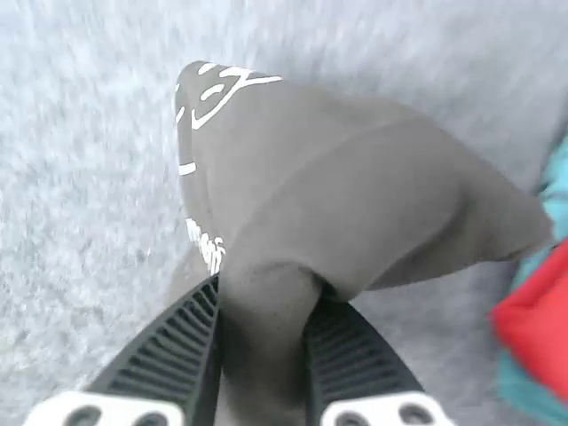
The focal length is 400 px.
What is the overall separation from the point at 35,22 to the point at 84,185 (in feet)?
0.429

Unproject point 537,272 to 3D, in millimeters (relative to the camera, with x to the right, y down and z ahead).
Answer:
(119, 29, 195)

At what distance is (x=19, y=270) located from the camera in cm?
26.2

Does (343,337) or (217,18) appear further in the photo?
(217,18)

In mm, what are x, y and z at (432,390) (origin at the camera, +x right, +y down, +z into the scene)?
(79, 99, 226)

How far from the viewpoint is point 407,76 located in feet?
0.824

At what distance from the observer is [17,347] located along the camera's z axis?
25.4 cm

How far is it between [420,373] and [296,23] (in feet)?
0.755

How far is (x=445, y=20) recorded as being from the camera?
0.832ft

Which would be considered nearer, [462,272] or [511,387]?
[511,387]

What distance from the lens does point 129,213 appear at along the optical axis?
0.853ft

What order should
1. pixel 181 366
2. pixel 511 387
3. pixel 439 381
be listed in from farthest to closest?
pixel 439 381
pixel 511 387
pixel 181 366

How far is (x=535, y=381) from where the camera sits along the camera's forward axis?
18.0 centimetres

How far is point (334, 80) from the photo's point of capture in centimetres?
25.7

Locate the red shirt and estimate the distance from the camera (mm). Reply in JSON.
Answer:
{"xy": [532, 324], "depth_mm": 171}

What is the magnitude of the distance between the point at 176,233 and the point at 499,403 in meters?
0.212

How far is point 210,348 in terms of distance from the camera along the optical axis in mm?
95

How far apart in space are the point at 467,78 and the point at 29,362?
0.325 m
